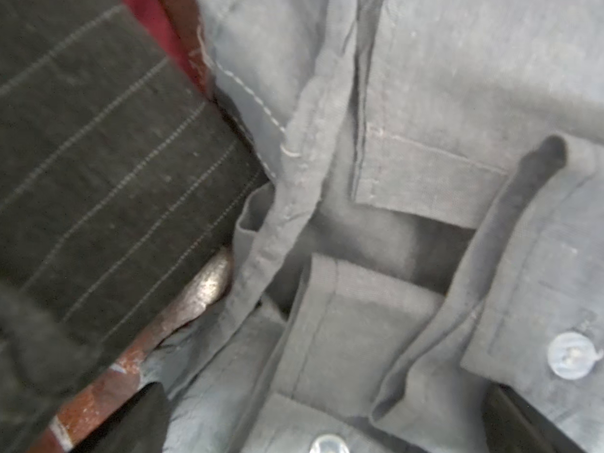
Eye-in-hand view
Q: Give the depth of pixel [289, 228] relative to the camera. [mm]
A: about 79 mm
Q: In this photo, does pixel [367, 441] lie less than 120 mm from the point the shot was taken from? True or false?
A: true
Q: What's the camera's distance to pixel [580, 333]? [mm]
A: about 77 mm
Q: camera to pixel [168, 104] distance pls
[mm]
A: about 77 mm
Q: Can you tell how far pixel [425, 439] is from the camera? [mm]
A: about 86 mm
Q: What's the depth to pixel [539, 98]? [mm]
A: about 79 mm
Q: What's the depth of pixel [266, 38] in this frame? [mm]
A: about 76 mm
